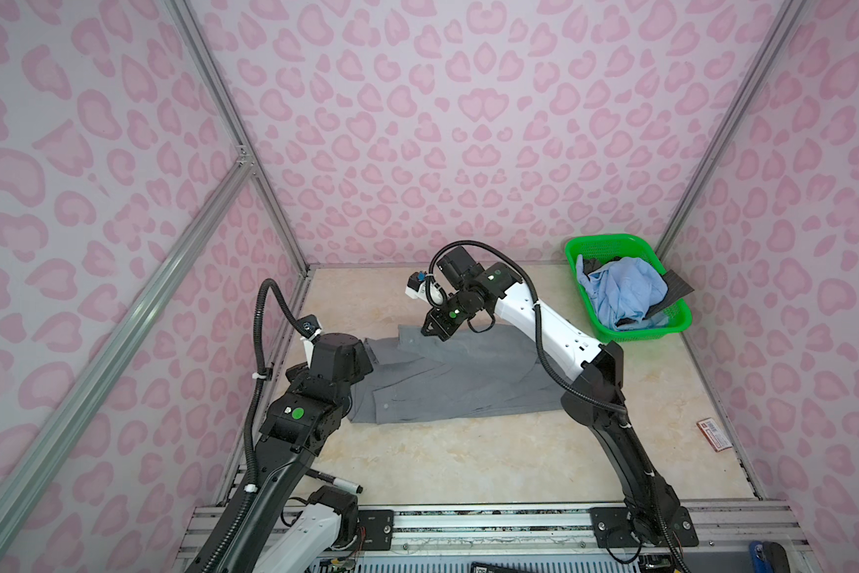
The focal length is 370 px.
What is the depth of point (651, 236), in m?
1.187
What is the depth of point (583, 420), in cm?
60.9
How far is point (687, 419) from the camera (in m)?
0.894
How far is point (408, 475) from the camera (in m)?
0.823
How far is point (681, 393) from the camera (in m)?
0.933
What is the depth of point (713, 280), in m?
1.010
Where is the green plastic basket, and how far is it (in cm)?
(600, 245), 118.4 cm
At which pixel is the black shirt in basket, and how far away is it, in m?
(677, 288), 1.009 m
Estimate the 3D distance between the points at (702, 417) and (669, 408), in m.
0.076
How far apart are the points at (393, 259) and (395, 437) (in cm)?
60.2
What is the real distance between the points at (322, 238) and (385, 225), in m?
0.214
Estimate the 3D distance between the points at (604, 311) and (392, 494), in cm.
67.7
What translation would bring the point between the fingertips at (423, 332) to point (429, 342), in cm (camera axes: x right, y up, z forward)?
1.3, -2.4, 2.1
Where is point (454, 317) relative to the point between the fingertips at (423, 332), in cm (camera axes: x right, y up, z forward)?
7.3, 4.0, -9.4
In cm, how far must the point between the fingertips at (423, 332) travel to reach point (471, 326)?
13.3
